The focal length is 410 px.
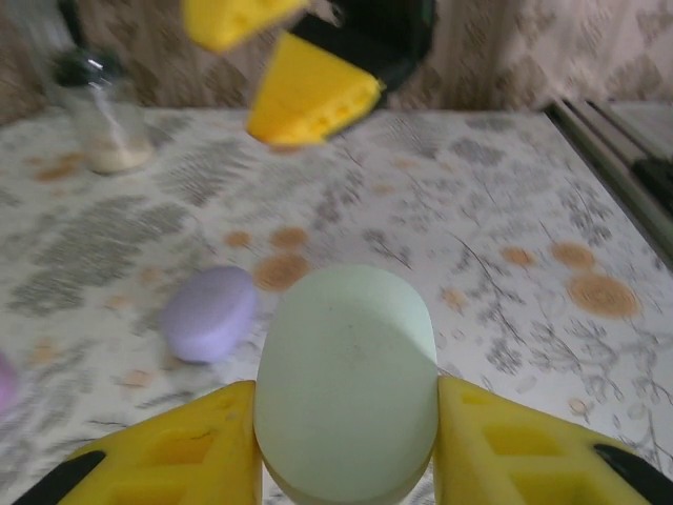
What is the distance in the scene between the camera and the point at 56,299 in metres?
0.262

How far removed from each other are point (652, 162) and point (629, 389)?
0.275m

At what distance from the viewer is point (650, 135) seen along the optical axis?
1.471 ft

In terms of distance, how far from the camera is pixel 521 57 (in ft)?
1.746

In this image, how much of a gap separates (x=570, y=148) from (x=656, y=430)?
1.071 feet

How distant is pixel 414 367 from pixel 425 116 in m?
0.485

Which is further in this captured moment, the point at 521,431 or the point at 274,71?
the point at 274,71

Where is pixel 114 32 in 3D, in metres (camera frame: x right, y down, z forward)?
(-0.328, -0.321, 0.588)

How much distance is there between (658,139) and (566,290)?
0.310 metres

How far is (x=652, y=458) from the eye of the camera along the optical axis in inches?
6.66

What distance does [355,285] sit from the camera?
0.335ft

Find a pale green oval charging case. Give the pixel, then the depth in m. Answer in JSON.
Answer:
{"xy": [344, 379], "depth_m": 0.085}

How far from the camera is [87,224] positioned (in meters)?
0.335

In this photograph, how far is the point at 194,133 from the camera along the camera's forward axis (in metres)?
0.502

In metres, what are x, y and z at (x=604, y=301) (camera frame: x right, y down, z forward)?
(0.159, 0.029, 0.244)

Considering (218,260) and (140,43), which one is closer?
(218,260)

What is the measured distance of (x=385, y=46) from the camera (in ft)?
0.649

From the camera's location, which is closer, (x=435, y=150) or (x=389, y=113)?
(x=435, y=150)
